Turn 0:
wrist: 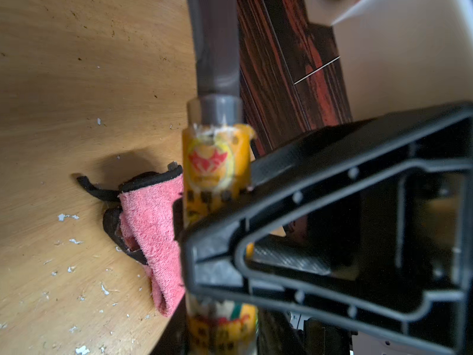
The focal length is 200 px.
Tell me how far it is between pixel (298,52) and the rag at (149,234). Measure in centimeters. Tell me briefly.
That's roughly 48.7 cm.
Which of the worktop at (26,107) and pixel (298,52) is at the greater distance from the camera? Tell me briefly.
That would be pixel (298,52).
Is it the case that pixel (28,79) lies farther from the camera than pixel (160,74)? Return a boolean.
false
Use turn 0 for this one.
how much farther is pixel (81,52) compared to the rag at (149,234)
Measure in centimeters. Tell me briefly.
Something like 4.2 cm.
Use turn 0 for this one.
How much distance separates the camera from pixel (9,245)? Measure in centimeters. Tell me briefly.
The depth is 14.9 cm.
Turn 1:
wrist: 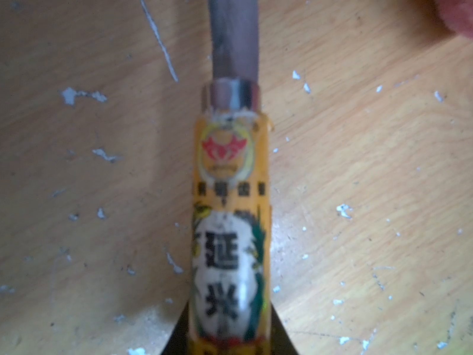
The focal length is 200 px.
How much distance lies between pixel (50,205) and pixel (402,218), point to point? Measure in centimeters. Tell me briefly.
17.2 cm or so.
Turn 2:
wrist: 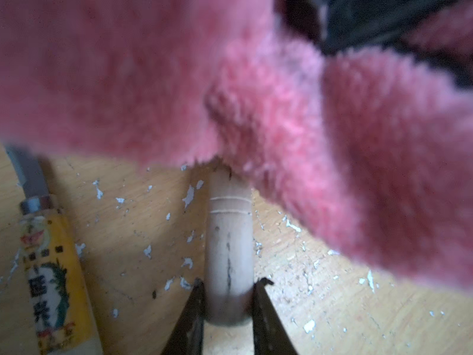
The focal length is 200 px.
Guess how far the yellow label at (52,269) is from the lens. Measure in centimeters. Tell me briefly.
It's about 9.2 cm away.
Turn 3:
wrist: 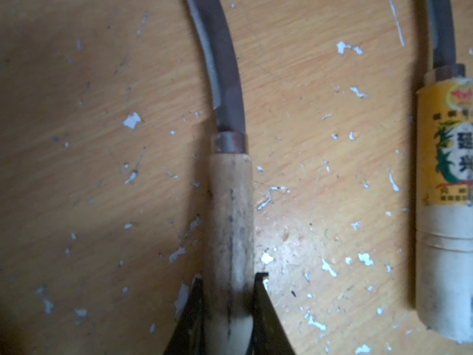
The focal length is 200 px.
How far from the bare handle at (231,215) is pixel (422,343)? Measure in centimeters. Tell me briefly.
Around 15.5 cm.
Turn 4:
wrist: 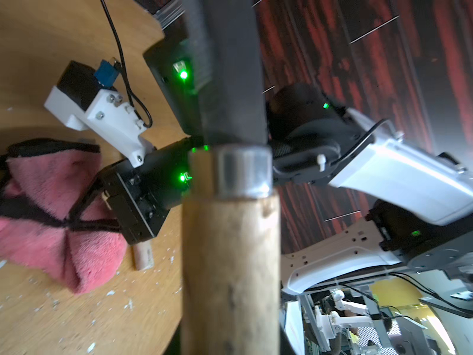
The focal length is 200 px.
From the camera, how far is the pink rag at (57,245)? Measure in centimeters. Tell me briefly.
I'd estimate 17.6 cm.
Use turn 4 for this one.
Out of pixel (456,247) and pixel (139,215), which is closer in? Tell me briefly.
Pixel (139,215) is closest.
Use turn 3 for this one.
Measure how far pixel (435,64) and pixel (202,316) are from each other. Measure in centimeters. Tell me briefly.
Somewhere around 17.4 cm.
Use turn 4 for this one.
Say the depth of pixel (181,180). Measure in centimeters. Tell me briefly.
Approximately 17.2 cm.
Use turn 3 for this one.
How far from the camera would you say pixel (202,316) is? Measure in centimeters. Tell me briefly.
7.9 cm, roughly.
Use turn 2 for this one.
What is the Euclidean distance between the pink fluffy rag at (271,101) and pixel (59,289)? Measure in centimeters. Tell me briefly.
Around 12.5 cm, point to point.
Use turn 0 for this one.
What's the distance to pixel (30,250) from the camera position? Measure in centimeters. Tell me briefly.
Looks like 15.7 cm.
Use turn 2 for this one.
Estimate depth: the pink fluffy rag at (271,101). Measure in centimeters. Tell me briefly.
5.6 cm or so.
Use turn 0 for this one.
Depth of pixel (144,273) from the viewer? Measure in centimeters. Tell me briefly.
Around 23.0 cm.
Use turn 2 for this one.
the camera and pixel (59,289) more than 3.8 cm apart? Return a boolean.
true
